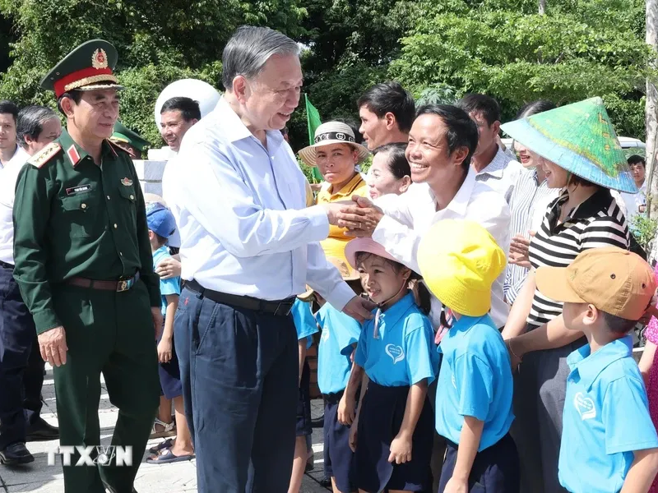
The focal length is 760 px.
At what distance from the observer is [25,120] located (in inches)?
209

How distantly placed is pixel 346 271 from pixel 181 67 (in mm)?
16372

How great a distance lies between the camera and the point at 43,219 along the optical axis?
11.3ft

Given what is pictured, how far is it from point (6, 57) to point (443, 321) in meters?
23.1

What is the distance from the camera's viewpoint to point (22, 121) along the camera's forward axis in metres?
5.34

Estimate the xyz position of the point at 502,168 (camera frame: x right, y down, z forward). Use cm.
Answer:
(104, -47, 455)

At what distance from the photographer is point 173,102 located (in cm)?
521

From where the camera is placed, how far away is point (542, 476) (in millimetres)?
2865

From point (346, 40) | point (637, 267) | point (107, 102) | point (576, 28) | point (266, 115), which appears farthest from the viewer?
point (346, 40)

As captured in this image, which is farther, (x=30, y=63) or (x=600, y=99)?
(x=30, y=63)

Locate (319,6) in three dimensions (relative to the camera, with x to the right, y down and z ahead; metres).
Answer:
(-0.32, -8.00, 25.41)

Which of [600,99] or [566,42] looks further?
[566,42]

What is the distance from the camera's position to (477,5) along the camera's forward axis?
922 inches

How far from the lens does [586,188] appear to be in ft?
8.89

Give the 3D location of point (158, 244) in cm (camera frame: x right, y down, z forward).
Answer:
(-109, -1, 486)

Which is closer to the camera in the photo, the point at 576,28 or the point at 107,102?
the point at 107,102

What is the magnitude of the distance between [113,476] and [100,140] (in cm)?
164

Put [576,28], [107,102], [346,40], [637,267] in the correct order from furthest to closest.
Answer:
[346,40] → [576,28] → [107,102] → [637,267]

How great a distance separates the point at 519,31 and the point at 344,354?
1662 cm

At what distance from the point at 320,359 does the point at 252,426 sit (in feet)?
3.01

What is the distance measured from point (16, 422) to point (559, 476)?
136 inches

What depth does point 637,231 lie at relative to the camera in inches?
260

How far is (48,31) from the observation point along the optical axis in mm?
18176
